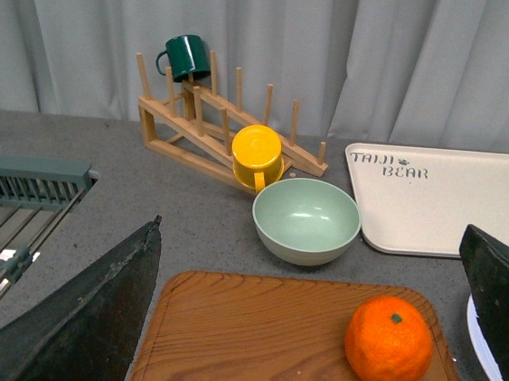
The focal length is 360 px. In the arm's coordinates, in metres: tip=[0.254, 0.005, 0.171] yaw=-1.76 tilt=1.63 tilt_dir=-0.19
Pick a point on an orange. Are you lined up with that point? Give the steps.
Orange: pixel (388, 335)
Spot straight below the gripper: below the image
Offset right in the image ≈ 0.090 m
Offset up in the image ≈ 0.121 m
Image right, in the arm's axes = (cos(yaw), sin(yaw)) = (cos(-1.76), sin(-1.76)) = (-0.188, -0.982)
Image up, in the arm's axes = (-sin(yaw), cos(yaw)) = (0.982, -0.188)
Move = offset right * image right + offset up * image up = 0.090 * (-0.188, -0.982) + 0.121 * (0.982, -0.188) = (0.102, -0.111) m
Goal = tip + move = (0.254, 0.005) + (0.102, -0.111) = (0.356, -0.106) m
Length of the move = sqrt(0.102^2 + (-0.111)^2) = 0.151 m
Lined up (within 0.02 m)? 0.151 >= 0.02, so no
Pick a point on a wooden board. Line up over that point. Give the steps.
Wooden board: pixel (221, 326)
Spot straight below the gripper: below the image
Offset right in the image ≈ -0.056 m
Offset up in the image ≈ 0.176 m
Image right, in the arm's axes = (cos(yaw), sin(yaw)) = (cos(-1.76), sin(-1.76)) = (-0.188, -0.982)
Image up, in the arm's axes = (-sin(yaw), cos(yaw)) = (0.982, -0.188)
Move = offset right * image right + offset up * image up = -0.056 * (-0.188, -0.982) + 0.176 * (0.982, -0.188) = (0.183, 0.022) m
Goal = tip + move = (0.254, 0.005) + (0.183, 0.022) = (0.437, 0.027) m
Length of the move = sqrt(0.183^2 + 0.022^2) = 0.184 m
Lined up to begin with (within 0.02 m)? 0.184 >= 0.02, so no
